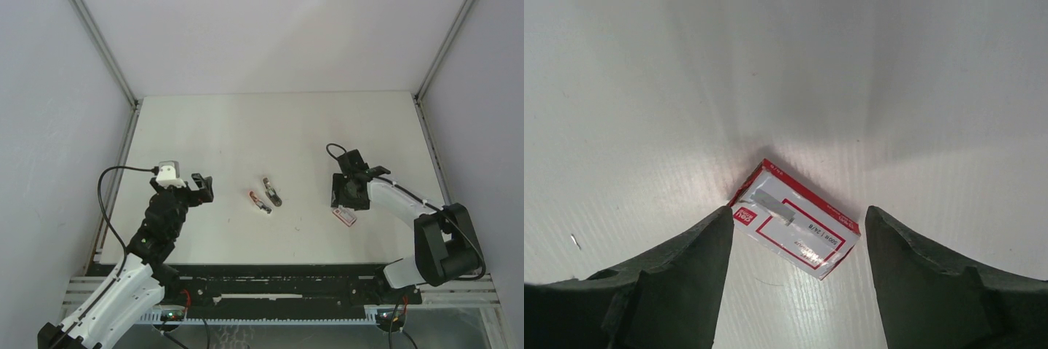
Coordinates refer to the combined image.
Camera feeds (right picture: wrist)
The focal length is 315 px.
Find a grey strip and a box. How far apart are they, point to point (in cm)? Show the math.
Grey strip: pixel (774, 206), depth ≈ 16.1 cm
Box: pixel (813, 230), depth ≈ 16.7 cm
Gap across the image ≈ 2.4 cm
Depth gap = 16.7 - 16.1 = 0.6 cm
Straight-line distance = sqrt(gap across the image^2 + depth gap^2) = sqrt(2.4^2 + 0.6^2) = 2.5 cm
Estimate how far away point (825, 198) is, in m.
0.177
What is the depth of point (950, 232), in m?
0.186
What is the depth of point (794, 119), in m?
0.155
